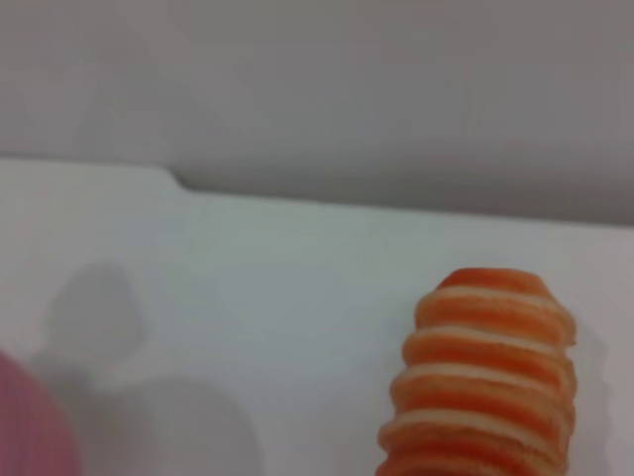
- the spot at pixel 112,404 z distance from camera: 0.334 metres
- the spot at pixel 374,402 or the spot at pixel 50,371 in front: the spot at pixel 374,402
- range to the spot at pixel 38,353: 0.383 metres
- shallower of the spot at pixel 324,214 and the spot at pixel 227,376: the spot at pixel 227,376
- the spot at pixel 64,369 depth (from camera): 0.365 metres
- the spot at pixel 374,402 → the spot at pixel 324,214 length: 0.139 metres
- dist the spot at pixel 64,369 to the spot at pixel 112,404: 0.051 metres
